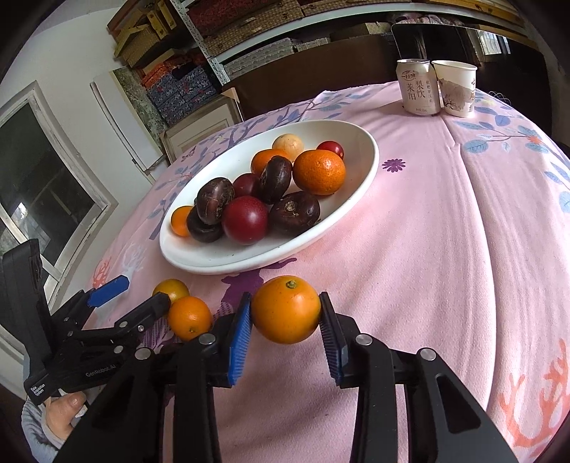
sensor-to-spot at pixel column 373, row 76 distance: 29.2 in.
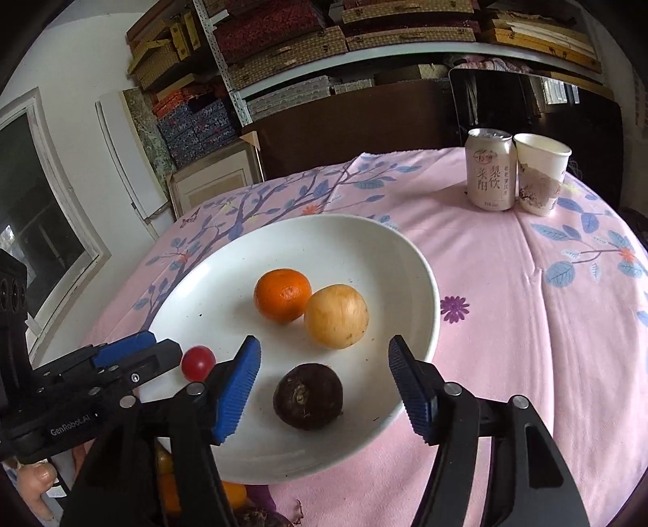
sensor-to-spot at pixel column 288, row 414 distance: 4.8 in.
